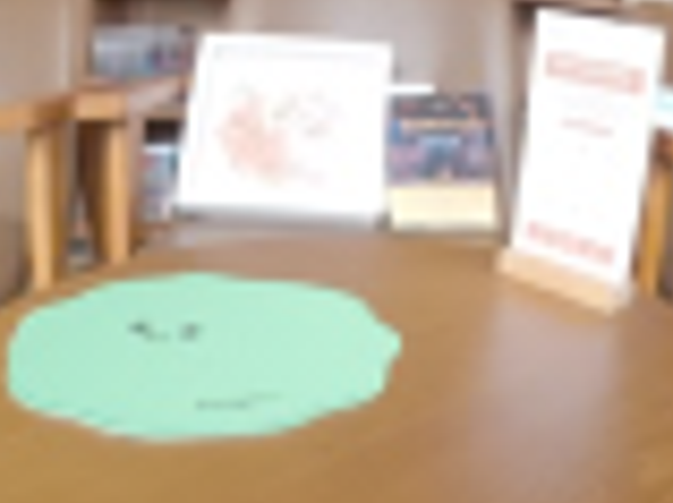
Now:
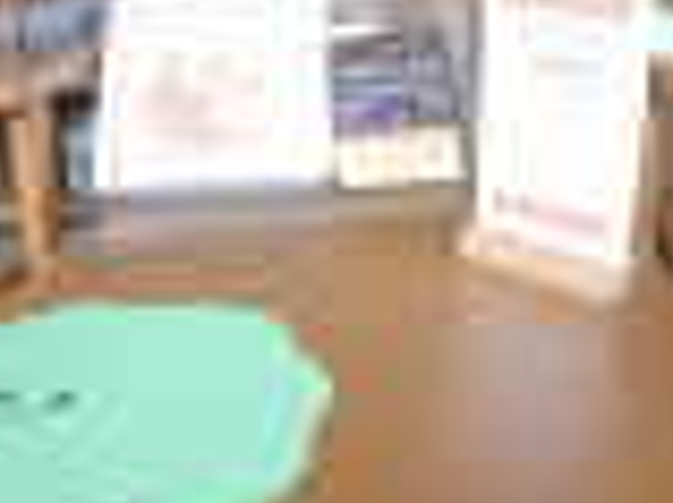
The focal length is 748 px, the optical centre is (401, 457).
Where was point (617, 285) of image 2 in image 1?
[618, 300]
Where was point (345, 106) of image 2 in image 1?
[398, 155]
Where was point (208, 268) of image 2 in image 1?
[297, 261]
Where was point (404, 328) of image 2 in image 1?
[453, 313]
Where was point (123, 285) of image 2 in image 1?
[228, 265]
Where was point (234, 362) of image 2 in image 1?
[324, 321]
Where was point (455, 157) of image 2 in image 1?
[490, 208]
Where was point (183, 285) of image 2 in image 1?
[278, 270]
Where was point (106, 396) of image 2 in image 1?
[225, 330]
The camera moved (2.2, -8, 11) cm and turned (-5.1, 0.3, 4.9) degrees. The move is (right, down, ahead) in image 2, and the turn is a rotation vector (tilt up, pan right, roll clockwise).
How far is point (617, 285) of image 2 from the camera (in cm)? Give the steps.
In image 1: (618, 300)
Lens distortion: too large to triangulate
Estimated depth ~ 42.6 cm
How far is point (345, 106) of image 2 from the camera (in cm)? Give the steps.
In image 1: (398, 155)
Lens distortion: too large to triangulate
Estimated depth ~ 85.6 cm
